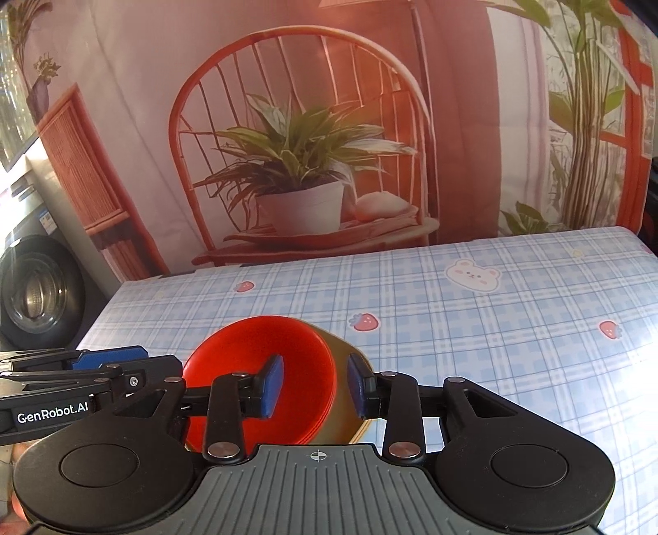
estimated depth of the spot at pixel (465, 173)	0.421 m
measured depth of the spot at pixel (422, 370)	0.254 m
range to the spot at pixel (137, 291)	0.505 m
